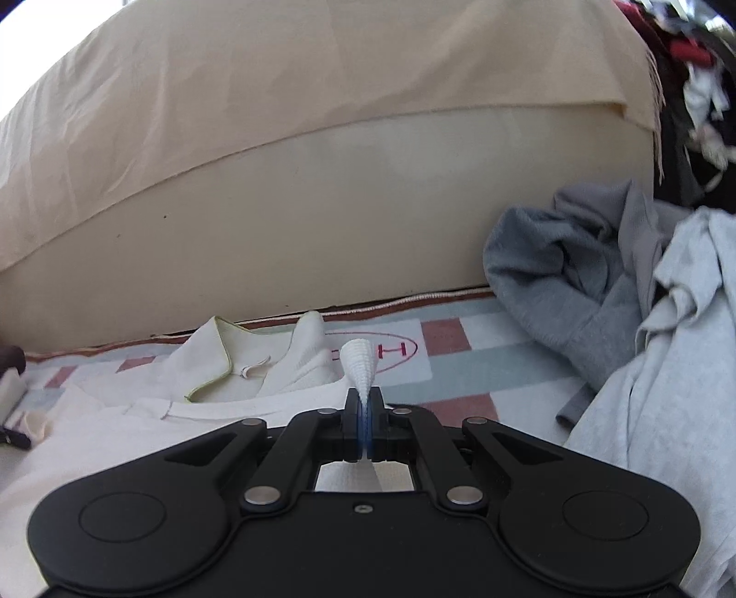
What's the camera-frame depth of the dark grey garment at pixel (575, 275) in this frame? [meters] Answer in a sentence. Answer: Seen from the camera, the dark grey garment at pixel (575, 275) lies at a depth of 0.33 meters.
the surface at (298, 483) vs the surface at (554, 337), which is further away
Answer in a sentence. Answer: Ranking the surface at (298, 483) and the surface at (554, 337) by depth, the farther comes out as the surface at (554, 337).
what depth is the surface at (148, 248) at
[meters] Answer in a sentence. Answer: From the viewpoint of this photo, the surface at (148, 248) is 0.40 meters away.
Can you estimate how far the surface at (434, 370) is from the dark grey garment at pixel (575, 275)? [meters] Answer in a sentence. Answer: The vector from the dark grey garment at pixel (575, 275) to the surface at (434, 370) has a length of 0.21 meters.
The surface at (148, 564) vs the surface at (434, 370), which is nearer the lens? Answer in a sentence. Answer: Measured from the camera, the closer of the surface at (148, 564) and the surface at (434, 370) is the surface at (148, 564).
